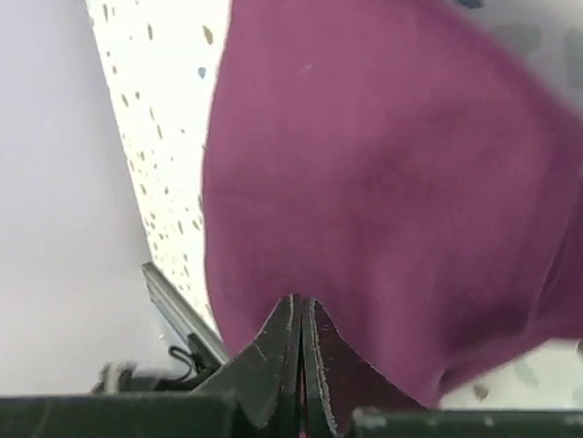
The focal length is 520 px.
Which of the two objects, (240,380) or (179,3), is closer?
(240,380)

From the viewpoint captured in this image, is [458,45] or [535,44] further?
[535,44]

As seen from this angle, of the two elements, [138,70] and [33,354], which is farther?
[33,354]

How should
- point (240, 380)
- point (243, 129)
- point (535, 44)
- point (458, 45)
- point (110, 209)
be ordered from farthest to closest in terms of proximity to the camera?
point (110, 209) > point (243, 129) > point (535, 44) > point (458, 45) > point (240, 380)

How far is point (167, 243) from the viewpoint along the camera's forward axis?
0.713 m

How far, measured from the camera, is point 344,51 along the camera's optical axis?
178 millimetres

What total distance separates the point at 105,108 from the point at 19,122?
116 millimetres

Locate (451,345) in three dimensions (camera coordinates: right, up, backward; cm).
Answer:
(5.6, -4.4, -17.7)

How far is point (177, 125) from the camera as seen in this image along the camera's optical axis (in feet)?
1.700

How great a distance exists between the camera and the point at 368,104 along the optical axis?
17.6 centimetres

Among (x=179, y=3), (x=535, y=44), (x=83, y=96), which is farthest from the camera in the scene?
(x=83, y=96)

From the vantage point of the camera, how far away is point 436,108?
15.9 centimetres

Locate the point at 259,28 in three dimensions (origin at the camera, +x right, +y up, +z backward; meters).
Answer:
(-0.013, 0.075, -0.208)

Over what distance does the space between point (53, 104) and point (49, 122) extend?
0.026 metres

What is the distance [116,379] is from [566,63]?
19.9cm

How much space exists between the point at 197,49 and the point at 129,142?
12.70 inches

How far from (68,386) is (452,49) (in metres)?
0.930

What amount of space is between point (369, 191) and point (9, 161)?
67.7 cm

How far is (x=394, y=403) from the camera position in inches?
3.04

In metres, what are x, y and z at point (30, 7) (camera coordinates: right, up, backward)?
(-0.330, 0.267, -0.671)

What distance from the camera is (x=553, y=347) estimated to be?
212mm

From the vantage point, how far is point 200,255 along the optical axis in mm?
599

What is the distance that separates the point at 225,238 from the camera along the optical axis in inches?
11.09
